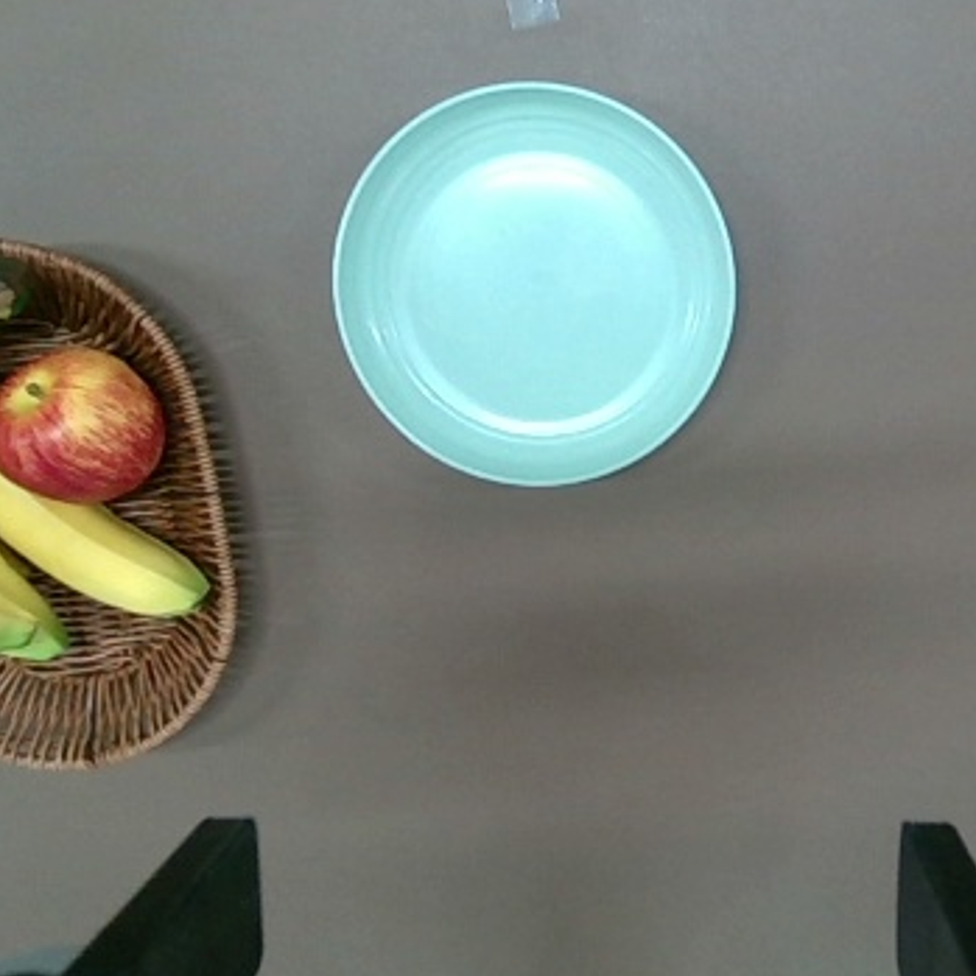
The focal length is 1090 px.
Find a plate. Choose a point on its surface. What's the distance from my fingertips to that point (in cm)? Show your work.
Where the fingertips would meet: at (583, 844), depth ≈ 16.4 cm
Plate: at (535, 269), depth ≈ 55.1 cm
Forward = object depth - fingertip depth = 55.1 - 16.4 = 38.7 cm
Right of the fingertips ≈ -4.9 cm
Down from the fingertips ≈ -14.6 cm
Straight-line distance = sqrt(forward^2 + right^2 + down^2) = sqrt(38.7^2 + (-4.9)^2 + (-14.6)^2) = 41.7 cm
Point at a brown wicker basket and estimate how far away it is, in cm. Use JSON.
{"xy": [130, 680], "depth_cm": 58.9}
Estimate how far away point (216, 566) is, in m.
0.559
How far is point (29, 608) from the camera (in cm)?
53.6
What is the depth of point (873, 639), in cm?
59.4
